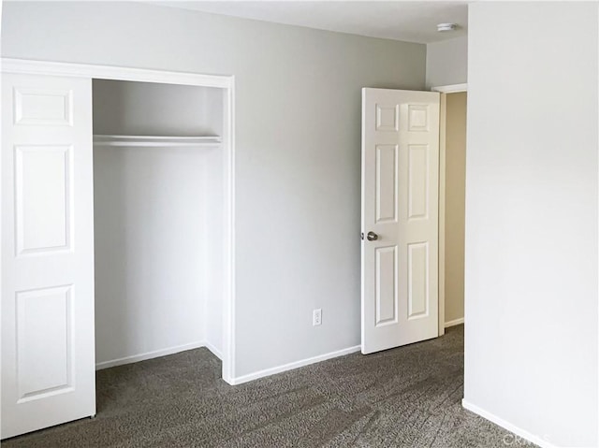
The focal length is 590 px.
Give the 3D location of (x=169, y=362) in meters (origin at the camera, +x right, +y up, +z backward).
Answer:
(-0.92, -0.99, -4.18)

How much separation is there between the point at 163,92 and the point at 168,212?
0.85m

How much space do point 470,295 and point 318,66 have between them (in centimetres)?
179

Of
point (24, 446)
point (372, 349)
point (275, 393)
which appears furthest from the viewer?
point (372, 349)

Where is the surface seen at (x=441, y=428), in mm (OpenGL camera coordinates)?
(761, -1100, -3146)

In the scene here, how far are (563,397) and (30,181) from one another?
2.85 metres

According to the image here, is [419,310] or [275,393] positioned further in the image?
[419,310]

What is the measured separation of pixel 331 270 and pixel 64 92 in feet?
6.88

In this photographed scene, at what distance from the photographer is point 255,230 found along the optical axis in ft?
12.4

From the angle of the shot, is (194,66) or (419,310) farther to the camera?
(419,310)

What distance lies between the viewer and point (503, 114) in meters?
3.05

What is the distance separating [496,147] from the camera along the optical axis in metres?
3.10

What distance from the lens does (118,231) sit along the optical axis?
404 cm

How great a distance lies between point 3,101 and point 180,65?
97 centimetres

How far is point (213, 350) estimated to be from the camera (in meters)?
4.35

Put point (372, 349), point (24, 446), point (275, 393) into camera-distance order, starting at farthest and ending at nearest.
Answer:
point (372, 349) → point (275, 393) → point (24, 446)

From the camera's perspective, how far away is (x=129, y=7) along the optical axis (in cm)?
320

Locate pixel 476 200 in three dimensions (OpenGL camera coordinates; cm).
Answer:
(98, 13, -323)

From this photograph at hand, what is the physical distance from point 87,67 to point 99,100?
2.66ft

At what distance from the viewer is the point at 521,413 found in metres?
3.06

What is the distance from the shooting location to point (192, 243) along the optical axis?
14.3 feet

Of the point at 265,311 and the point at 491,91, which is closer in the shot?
the point at 491,91

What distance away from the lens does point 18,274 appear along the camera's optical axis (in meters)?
3.00
